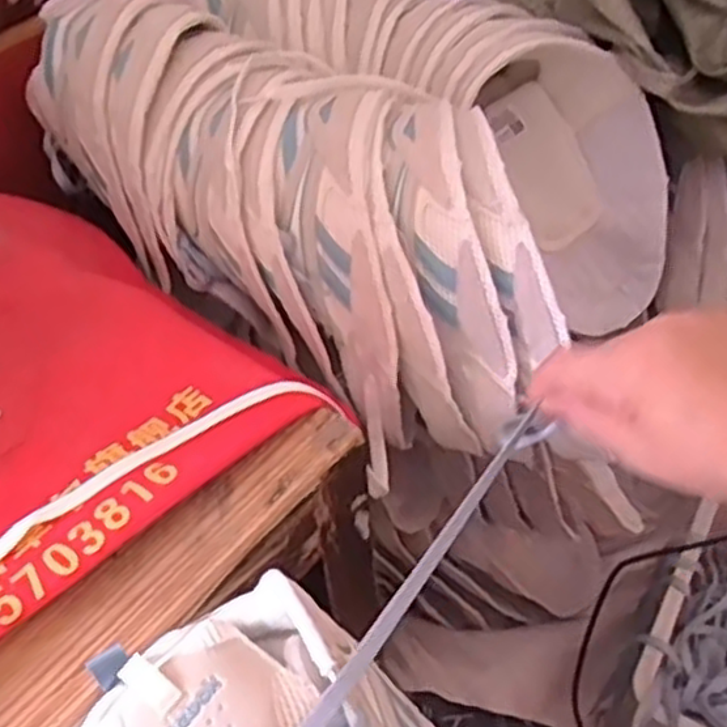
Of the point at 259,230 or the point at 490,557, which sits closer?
the point at 259,230

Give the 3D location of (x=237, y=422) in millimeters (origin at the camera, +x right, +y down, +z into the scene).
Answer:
(-67, 32, 441)

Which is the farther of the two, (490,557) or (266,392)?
(490,557)

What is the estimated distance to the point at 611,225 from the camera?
0.673 metres

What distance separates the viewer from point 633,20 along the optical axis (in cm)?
57.6

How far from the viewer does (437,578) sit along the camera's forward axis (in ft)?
2.521

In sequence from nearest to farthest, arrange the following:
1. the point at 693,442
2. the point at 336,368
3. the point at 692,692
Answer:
the point at 693,442, the point at 336,368, the point at 692,692

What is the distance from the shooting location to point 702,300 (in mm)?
688

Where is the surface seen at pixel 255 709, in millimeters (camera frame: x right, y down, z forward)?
(-41, 130, 312)

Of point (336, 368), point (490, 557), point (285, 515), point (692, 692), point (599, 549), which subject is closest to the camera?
point (285, 515)

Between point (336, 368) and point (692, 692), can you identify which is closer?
point (336, 368)

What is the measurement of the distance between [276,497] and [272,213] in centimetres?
18.6

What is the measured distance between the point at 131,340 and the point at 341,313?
13.1 cm

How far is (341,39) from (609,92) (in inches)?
8.05

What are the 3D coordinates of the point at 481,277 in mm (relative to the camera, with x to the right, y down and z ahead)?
(69, -50, 490)

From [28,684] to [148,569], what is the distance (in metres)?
0.069

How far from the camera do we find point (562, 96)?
2.158ft

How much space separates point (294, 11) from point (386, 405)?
315 mm

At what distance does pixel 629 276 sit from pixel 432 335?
0.258 meters

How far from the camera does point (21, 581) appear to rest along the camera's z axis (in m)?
0.372

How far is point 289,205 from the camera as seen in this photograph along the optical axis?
1.687ft

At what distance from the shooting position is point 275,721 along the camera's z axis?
31.2cm

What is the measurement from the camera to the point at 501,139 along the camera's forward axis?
682 mm
